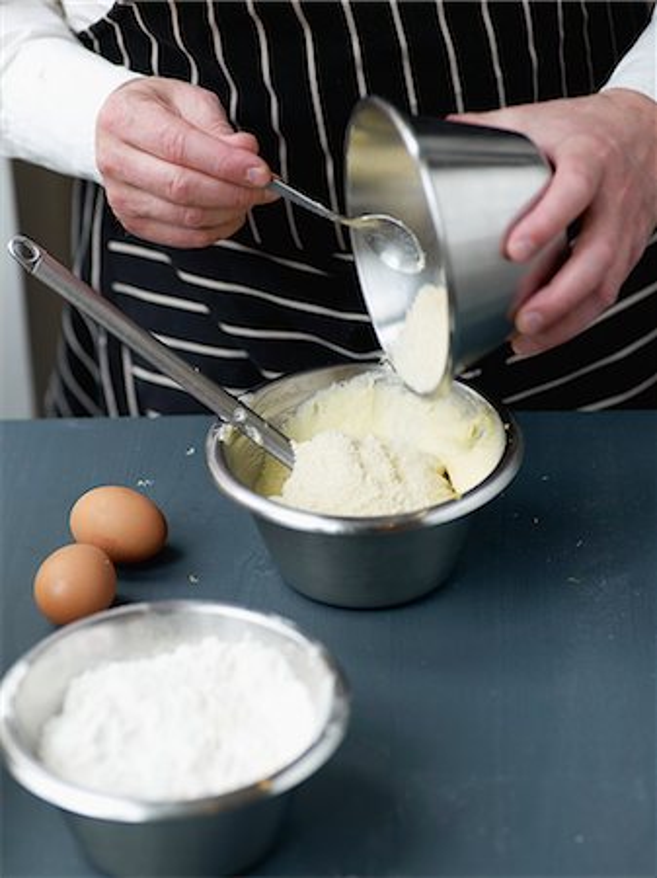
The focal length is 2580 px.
Distance, the bowl rim @ (369,523) to the metal spoon @ (151,348)?
A: 0.3 feet
B: 0.6 feet
=> B: 0.6 feet
Are the camera and the bowl rim @ (369,523) separated by more than 7 feet?
A: No
B: Yes
=> A: No
Could you work out the distance between the stainless steel bowl @ (351,541) and the brown egg @ (119,523)?
A: 0.8 feet
B: 0.3 feet
C: 0.5 feet
D: 1.2 feet
=> C: 0.5 feet
How far into the scene is the stainless steel bowl @ (351,541), counting from the camera?
A: 4.9 feet
B: 2.3 feet
C: 10.4 feet
=> A: 4.9 feet
Check whether the distance from the camera to the brown egg @ (119,523) is below 2 feet.
A: No
B: Yes
=> A: No
Which is nearer to the camera, would you say: pixel (615,262) or pixel (256,98)?
A: pixel (256,98)
B: pixel (615,262)
=> B: pixel (615,262)
